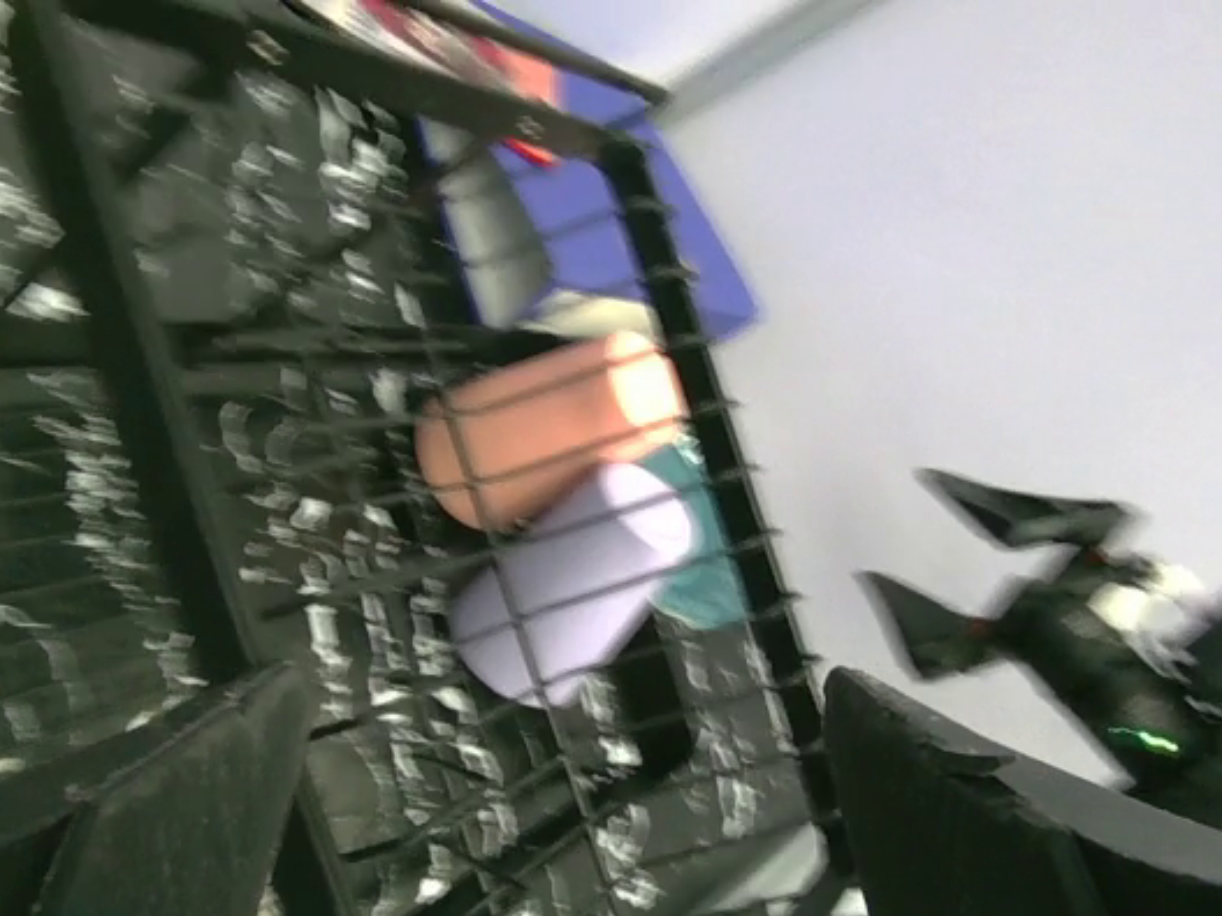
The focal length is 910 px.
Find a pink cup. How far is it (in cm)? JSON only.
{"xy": [515, 434], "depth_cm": 48.1}
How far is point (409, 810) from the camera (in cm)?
47.9
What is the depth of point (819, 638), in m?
0.905
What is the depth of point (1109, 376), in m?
0.740
